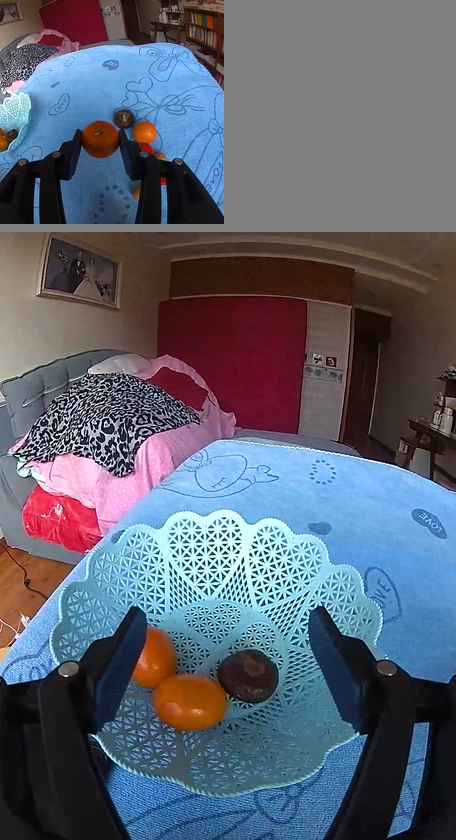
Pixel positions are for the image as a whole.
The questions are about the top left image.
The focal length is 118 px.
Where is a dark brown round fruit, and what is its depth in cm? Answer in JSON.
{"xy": [123, 119], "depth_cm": 20.6}
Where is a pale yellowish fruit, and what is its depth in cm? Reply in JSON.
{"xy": [160, 156], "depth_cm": 14.0}
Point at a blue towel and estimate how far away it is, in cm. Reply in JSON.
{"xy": [93, 82], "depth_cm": 35.0}
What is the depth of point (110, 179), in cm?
15.0
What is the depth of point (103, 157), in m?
0.107
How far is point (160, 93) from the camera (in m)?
0.258
